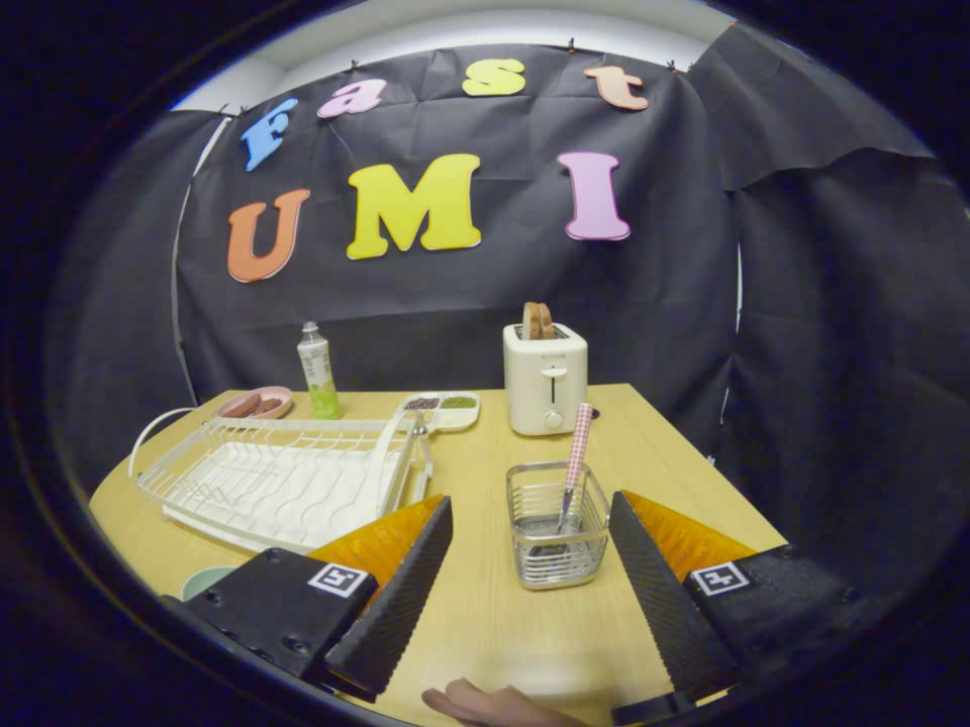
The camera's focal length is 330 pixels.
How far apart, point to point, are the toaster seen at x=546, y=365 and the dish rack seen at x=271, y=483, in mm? 431 millimeters
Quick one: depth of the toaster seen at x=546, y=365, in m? 0.455 meters
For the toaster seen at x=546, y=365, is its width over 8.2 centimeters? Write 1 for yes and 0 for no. 1
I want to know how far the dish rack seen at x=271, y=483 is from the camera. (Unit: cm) 28.9 centimeters
